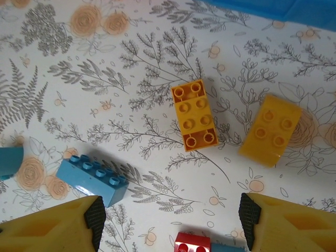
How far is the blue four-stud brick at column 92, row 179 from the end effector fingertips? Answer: It measures 124 mm.
